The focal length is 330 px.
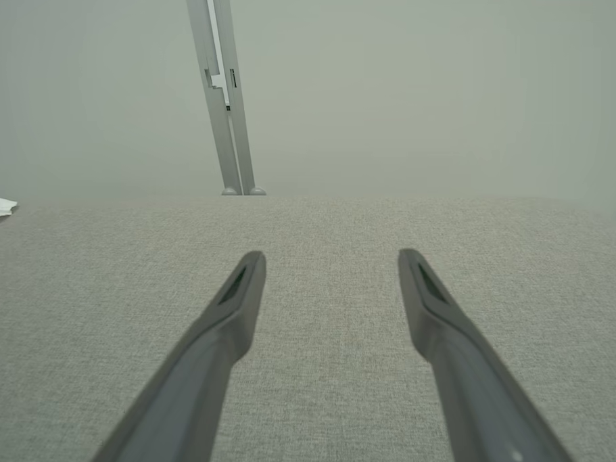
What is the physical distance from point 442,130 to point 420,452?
0.698m

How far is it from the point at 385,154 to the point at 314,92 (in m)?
0.212

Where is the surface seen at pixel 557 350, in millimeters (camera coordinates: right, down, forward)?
(176, 84, 225)

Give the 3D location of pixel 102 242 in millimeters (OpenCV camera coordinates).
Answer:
(-224, 13, 365)

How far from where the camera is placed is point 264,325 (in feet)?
0.826

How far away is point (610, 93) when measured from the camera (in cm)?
67.5

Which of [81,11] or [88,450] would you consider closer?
[88,450]

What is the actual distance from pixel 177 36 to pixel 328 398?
730 mm

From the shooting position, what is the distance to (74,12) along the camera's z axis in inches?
25.61

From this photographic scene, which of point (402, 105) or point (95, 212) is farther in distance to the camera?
point (402, 105)

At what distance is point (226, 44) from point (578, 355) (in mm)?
733

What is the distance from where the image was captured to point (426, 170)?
2.569 ft

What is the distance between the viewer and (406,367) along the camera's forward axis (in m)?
0.218

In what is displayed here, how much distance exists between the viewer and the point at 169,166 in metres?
0.812

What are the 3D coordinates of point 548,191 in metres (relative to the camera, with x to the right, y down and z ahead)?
(0.595, -0.097, 0.796)

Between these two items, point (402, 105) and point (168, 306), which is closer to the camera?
point (168, 306)

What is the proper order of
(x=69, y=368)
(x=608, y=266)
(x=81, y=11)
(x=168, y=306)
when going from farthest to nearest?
(x=81, y=11), (x=608, y=266), (x=168, y=306), (x=69, y=368)

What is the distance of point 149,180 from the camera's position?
2.727ft

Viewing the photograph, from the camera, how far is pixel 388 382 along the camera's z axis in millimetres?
210

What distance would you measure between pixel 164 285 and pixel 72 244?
15.2cm

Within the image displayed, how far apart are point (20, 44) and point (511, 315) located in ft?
3.233

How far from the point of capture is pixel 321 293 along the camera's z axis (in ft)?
0.917

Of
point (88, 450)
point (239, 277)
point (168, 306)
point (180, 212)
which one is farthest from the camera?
point (180, 212)
